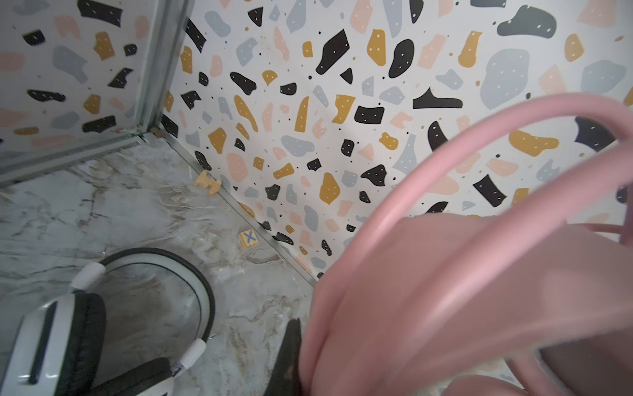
**Question:** Pixel (51, 322) is how far from the camera in cm?
**Answer:** 19.2

**Question:** Pixel (450, 37) and pixel (257, 225): which one is nearer to the camera?
**Answer:** pixel (450, 37)

**Question:** Which is the closer of the two, pixel (394, 72) or pixel (118, 84)?
**Answer:** pixel (394, 72)

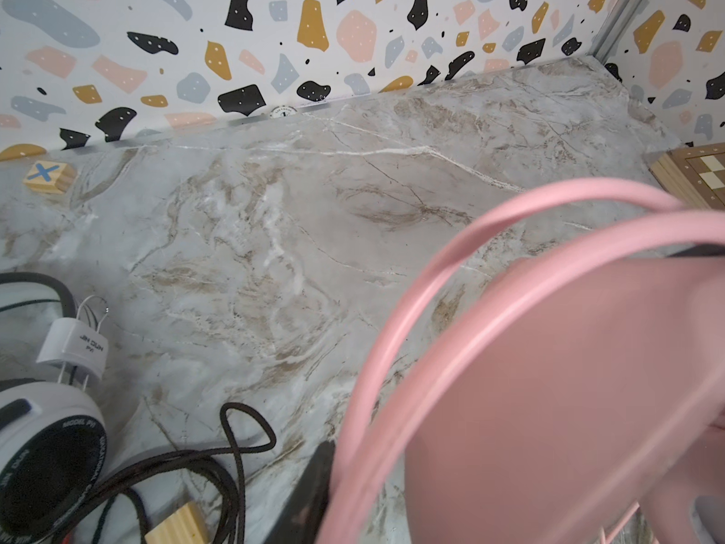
**Question:** Pixel (268, 161) is how far from the camera in cm?
**Answer:** 39.9

**Question:** Pixel (383, 374) and pixel (247, 95): which one is nearer to the camera?
**Answer:** pixel (383, 374)

**Question:** Which is the closer of the two, pixel (293, 496) or pixel (269, 497)?
**Answer:** pixel (293, 496)

